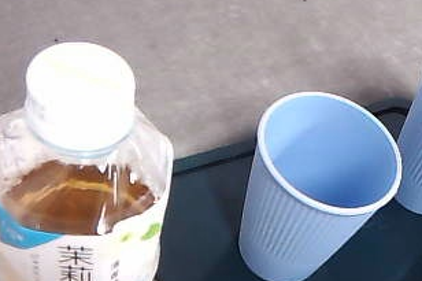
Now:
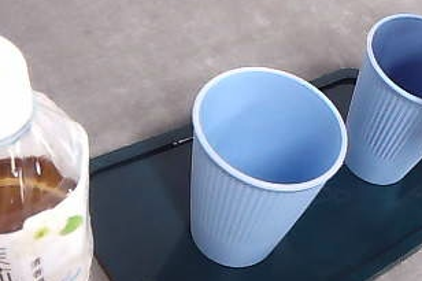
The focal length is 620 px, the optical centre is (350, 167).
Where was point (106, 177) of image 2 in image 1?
hidden
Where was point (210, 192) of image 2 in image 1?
[265, 209]
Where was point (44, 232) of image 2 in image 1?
[128, 236]
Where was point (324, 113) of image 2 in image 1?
[381, 141]
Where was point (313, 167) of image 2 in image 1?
[367, 193]
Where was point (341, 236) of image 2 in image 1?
[382, 262]
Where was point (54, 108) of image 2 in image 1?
[147, 122]
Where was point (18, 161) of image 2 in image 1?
[114, 168]
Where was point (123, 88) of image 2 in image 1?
[183, 101]
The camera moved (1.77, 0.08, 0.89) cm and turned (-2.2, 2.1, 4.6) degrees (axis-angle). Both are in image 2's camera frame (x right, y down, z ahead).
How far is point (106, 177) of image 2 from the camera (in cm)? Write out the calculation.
Match in image 1: hidden, so can't triangulate
Depth ≈ 40.3 cm
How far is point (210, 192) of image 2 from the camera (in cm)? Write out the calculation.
Match in image 1: (265, 209)
Lens distortion: small
Corrected for the turn = (265, 209) rotated by (2.2, -2.1, -4.6) degrees = (245, 193)
Shift in x = 245 − 210 = 35 px
Pixels from centre = 245 − 350 = -105 px
Depth = (focal length × move right − pixels from centre × move ahead) ÷ shift = (620 × 1.77 − (-105) × 0.89) ÷ 35 = (1097.4 − (-93.45)) ÷ 35 = 1190.85 ÷ 35 = 34.0 cm
